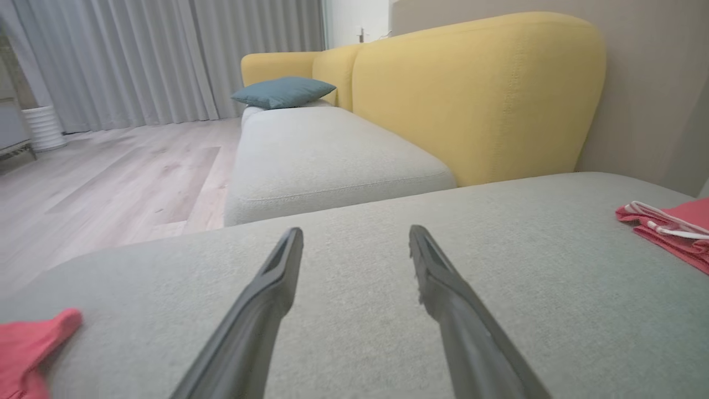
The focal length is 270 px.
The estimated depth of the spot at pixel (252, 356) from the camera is 0.06 metres.
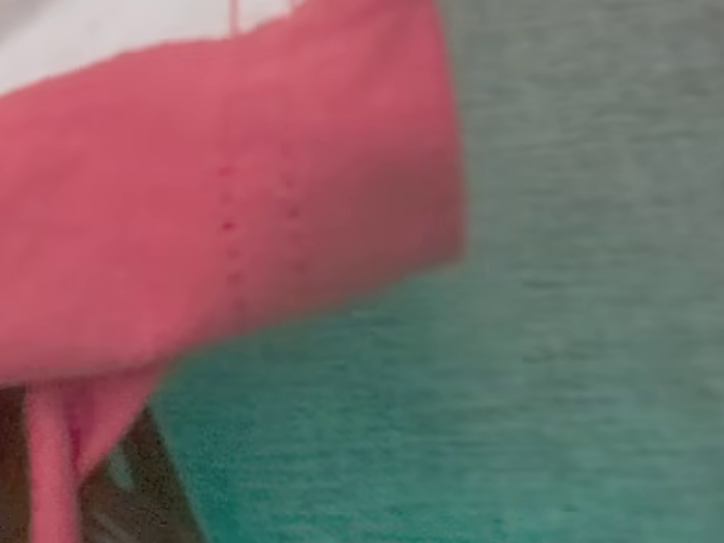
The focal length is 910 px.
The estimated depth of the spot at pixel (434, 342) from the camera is 0.11 metres.
